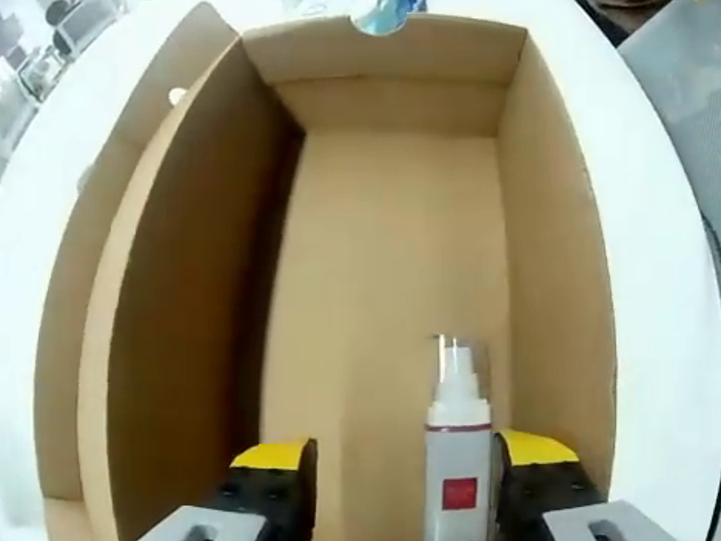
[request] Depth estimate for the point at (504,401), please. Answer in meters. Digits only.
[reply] 0.143
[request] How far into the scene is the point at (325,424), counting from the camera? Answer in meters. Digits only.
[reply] 0.150
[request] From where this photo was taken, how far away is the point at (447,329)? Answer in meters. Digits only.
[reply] 0.159
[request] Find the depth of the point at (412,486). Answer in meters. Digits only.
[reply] 0.134
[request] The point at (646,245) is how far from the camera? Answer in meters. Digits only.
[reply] 0.160
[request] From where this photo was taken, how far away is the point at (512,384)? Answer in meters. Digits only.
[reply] 0.145
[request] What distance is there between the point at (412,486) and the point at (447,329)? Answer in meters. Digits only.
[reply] 0.083
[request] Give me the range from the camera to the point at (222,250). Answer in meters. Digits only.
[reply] 0.148
